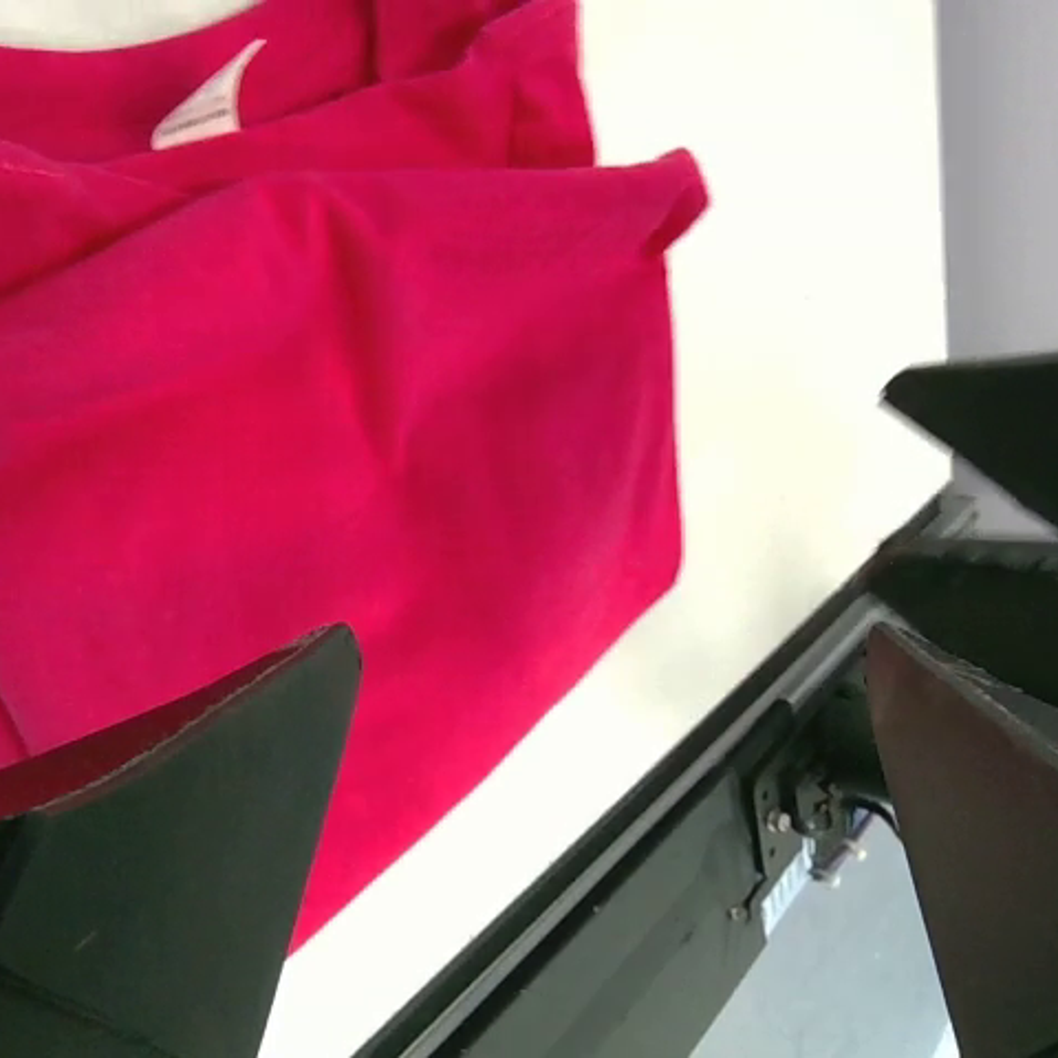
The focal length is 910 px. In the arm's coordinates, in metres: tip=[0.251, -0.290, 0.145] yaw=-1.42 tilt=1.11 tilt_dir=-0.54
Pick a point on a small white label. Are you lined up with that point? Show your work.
Small white label: pixel (206, 115)
Spot straight below the gripper: (204, 583)
Offset right in the image: about 0.003 m
Offset up in the image: about 0.108 m
Image right, in the arm's axes = (cos(yaw), sin(yaw)) = (cos(-1.42), sin(-1.42)) = (0.150, -0.989)
Image up, in the arm's axes = (-sin(yaw), cos(yaw)) = (0.989, 0.150)
Move = offset right * image right + offset up * image up = 0.003 * (0.150, -0.989) + 0.108 * (0.989, 0.150) = (0.107, 0.013) m
New position = tip + move = (0.251, -0.290) + (0.107, 0.013) = (0.358, -0.277) m
Length of the move = sqrt(0.107^2 + 0.013^2) = 0.108 m
Lined up (within 0.02 m)? 0.108 >= 0.02, so no
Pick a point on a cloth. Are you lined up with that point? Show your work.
Cloth: pixel (318, 364)
Spot straight below the gripper: (204, 583)
Offset right in the image: about 0.027 m
Offset up in the image: about 0.053 m
Image right, in the arm's axes = (cos(yaw), sin(yaw)) = (cos(-1.42), sin(-1.42)) = (0.150, -0.989)
Image up, in the arm's axes = (-sin(yaw), cos(yaw)) = (0.989, 0.150)
Move = offset right * image right + offset up * image up = 0.027 * (0.150, -0.989) + 0.053 * (0.989, 0.150) = (0.056, -0.019) m
New position = tip + move = (0.251, -0.290) + (0.056, -0.019) = (0.307, -0.309) m
Length of the move = sqrt(0.056^2 + (-0.019)^2) = 0.059 m
Lined up (within 0.02 m)? 0.059 >= 0.02, so no
